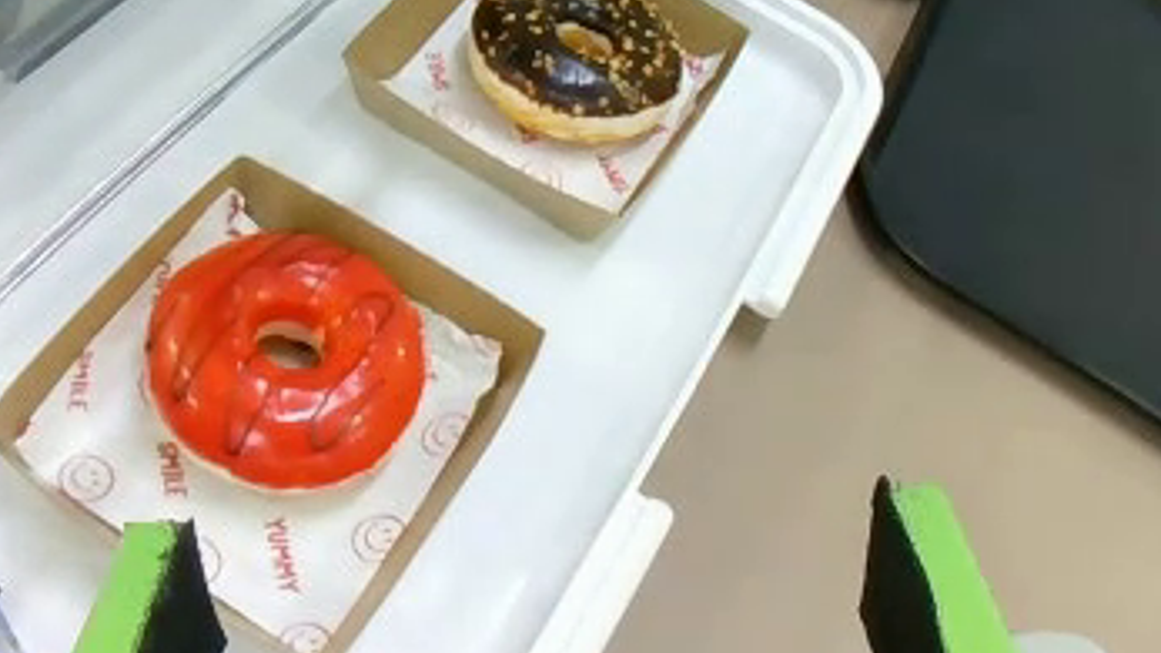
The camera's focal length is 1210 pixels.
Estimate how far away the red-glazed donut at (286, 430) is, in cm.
40.0
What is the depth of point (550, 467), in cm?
42.0
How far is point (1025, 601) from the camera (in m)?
0.422
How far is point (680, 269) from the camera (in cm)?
48.5
